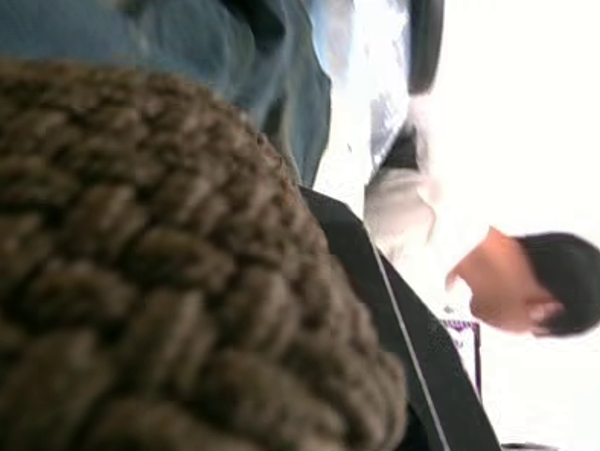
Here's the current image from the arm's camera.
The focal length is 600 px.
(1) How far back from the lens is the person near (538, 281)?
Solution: 1048 mm
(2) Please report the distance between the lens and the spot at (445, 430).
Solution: 65 mm
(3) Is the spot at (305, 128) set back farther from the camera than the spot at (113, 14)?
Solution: yes
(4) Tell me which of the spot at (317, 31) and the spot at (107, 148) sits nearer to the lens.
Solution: the spot at (107, 148)
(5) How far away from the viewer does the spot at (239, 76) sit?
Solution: 311 mm
